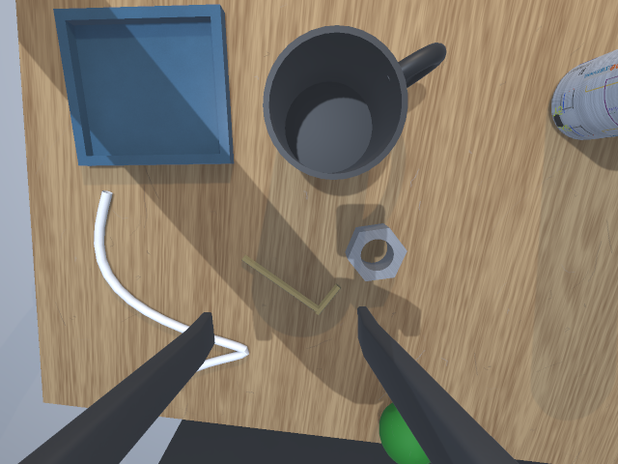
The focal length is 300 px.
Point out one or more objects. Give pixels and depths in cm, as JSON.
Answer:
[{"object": "mug", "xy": [341, 100], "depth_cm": 21.7}, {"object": "nut", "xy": [382, 265], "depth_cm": 23.2}, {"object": "hex key", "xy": [291, 290], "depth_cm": 24.6}, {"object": "ball", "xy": [399, 439], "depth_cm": 23.0}, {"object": "tray", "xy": [147, 84], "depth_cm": 21.9}]

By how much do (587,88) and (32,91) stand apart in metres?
0.383

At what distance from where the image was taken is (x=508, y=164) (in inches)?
8.94

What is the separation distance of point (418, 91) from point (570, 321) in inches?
8.98

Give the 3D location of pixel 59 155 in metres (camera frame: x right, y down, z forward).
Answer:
(-0.195, -0.060, 0.233)

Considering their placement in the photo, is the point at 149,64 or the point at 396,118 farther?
the point at 149,64

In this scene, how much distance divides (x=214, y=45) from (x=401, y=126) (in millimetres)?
147

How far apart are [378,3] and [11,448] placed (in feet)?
6.589

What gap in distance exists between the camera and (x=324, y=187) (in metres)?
0.234

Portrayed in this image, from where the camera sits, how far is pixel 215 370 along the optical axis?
10.54 inches

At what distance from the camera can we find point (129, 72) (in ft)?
0.713

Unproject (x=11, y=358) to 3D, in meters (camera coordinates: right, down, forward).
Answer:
(-1.183, 0.501, 1.187)

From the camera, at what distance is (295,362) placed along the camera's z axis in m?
0.264

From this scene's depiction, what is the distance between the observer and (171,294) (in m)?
0.254

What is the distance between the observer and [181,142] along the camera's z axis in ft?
0.743

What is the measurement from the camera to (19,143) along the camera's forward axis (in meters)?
1.021

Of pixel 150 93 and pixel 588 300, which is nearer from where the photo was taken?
pixel 150 93

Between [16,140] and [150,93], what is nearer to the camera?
[150,93]
